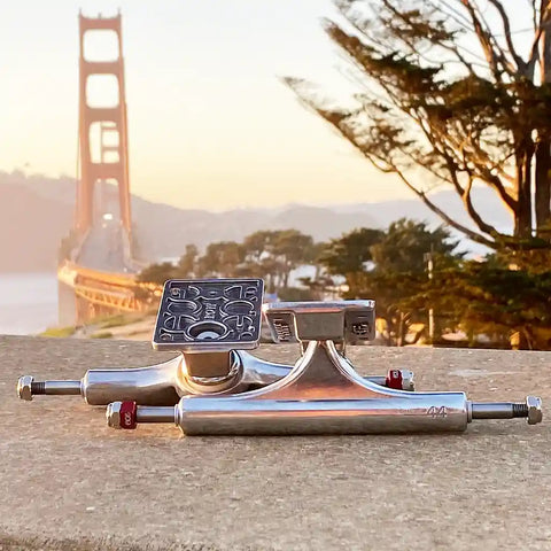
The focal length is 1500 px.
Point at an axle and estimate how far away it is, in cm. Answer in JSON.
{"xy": [326, 413], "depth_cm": 72.4}
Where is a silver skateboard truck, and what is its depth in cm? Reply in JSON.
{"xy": [324, 390], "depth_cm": 72.6}
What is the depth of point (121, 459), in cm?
70.5
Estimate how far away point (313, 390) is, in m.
0.726
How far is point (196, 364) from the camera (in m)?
0.746
